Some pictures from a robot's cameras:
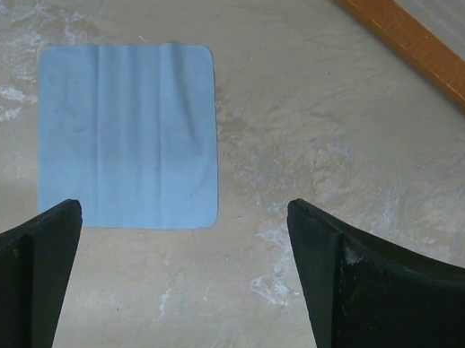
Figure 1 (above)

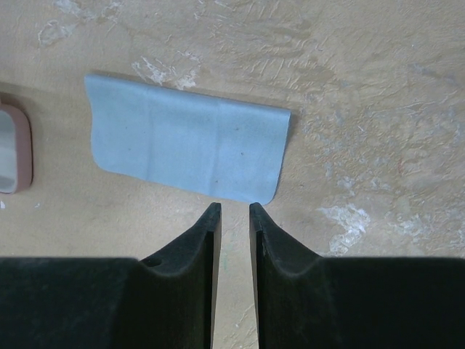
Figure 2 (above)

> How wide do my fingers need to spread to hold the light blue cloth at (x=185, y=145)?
It measures about 7 cm.
